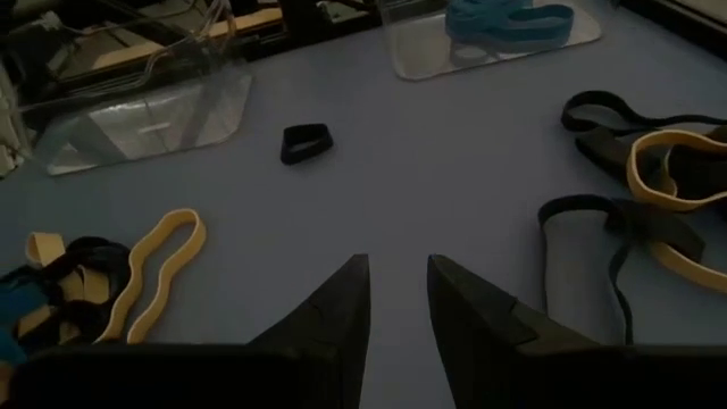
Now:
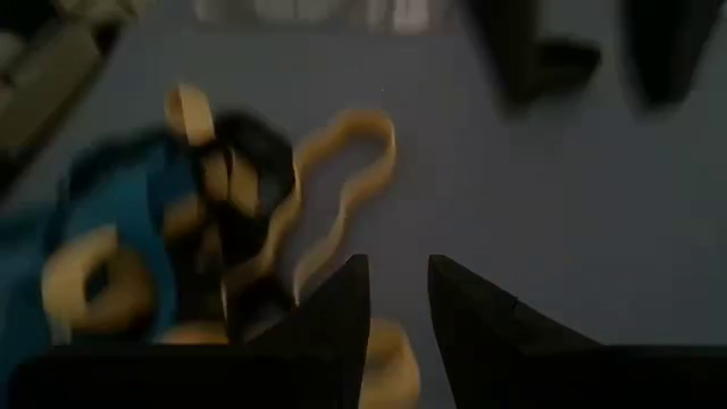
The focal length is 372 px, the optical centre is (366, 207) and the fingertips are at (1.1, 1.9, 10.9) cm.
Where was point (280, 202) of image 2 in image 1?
[122, 290]
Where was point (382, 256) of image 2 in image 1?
[201, 309]
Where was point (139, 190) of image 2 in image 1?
out of view
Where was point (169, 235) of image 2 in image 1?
[22, 336]
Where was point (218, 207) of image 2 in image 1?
[70, 307]
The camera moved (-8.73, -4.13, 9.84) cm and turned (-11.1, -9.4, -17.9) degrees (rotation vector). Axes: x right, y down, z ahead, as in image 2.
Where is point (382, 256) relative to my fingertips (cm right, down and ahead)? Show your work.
In image 1: (201, 309)
Lens distortion: small
With the camera's turn undone = (201, 309) rotated by (11.1, 9.4, 17.9) degrees = (261, 190)
Shift in x = 261 - 382 = -121 px
Pixels from centre = 261 - 366 = -105 px
Depth = (focal length × move right - pixels from centre × move ahead) / shift = (372 × (-8.73) - (-105) × 9.84) / (-121) = (-3247.56 - (-1033.2)) / (-121) = -2214.36 / (-121) = 18.3 cm
Right of the camera = (x - centre x) × depth / focal length = (382 - 366) × 18.3 / 372 = 0.8 cm
Down from the camera = (y - centre y) × depth / focal length = (256 - 207) × 18.3 / 372 = 2.4 cm
Offset = (right, down, depth) - fingertips = (0.8, 2.4, 18.3) - (1.1, 1.9, 10.9) = (-0.3, 0.5, 7.4) cm
Would the fingertips close on that exact spot? no
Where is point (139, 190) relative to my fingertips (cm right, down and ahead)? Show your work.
In image 1: out of view, so can't triangulate
Depth by eye ≈ 14.7 cm
Right of the camera = (x - centre x) × depth / focal length = (139 - 366) × 14.7 / 372 = -9.0 cm
Down from the camera = (y - centre y) × depth / focal length = (190 - 207) × 14.7 / 372 = -0.7 cm
Offset = (right, down, depth) - fingertips = (-9.0, -0.7, 14.7) - (1.1, 1.9, 10.9) = (-10.1, -2.6, 3.8) cm
Would the fingertips close on that exact spot? no
